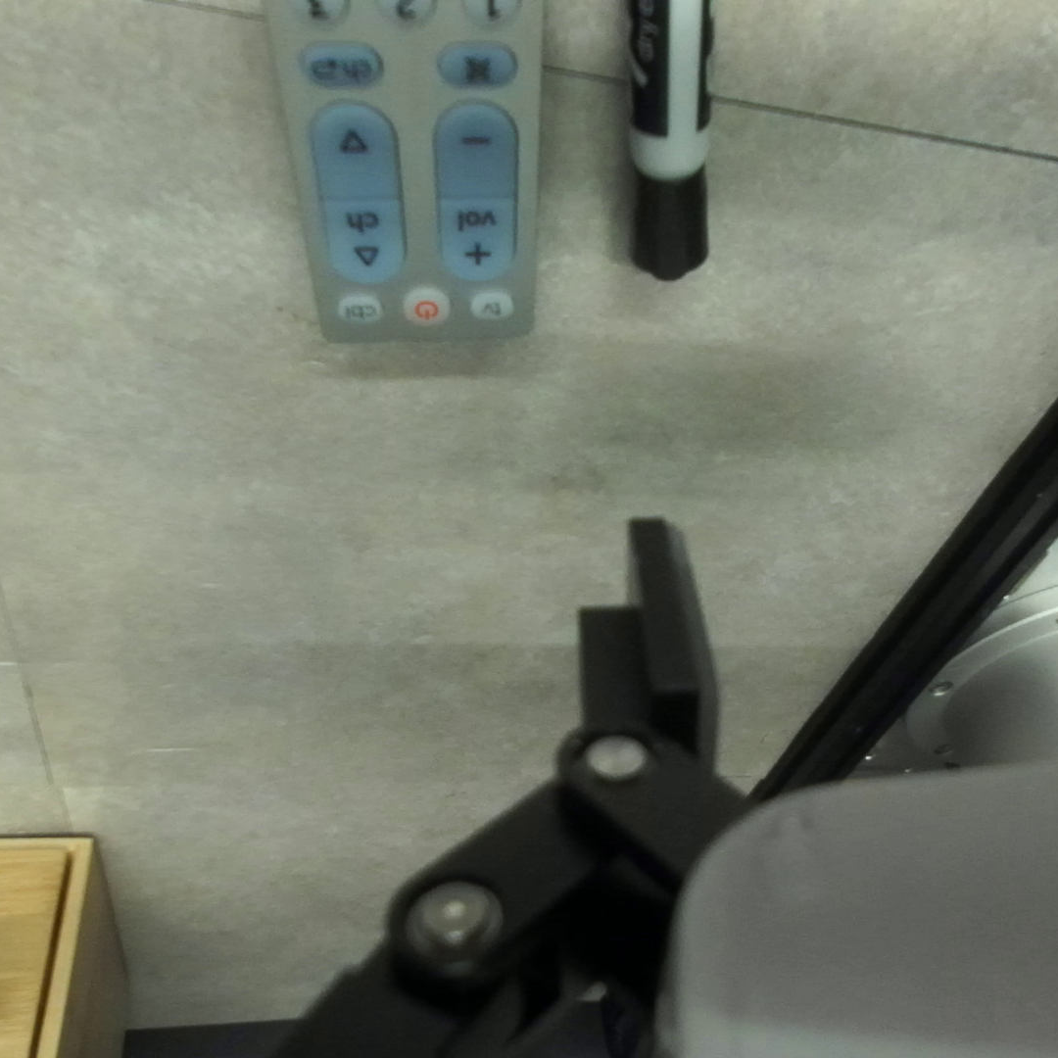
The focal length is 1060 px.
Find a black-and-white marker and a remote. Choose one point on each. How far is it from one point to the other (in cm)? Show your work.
Black-and-white marker: pixel (669, 157), depth ~ 21.2 cm
Remote: pixel (415, 198), depth ~ 20.6 cm
Offset across the image ~ 5.1 cm
Depth offset = 21.2 - 20.6 = 0.6 cm
Total distance = sqrt(offset across the image**2 + depth offset**2) = sqrt(5.1**2 + 0.6**2) = 5.1 cm
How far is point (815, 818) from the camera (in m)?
0.079
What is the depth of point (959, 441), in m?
0.315
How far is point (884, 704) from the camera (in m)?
0.418
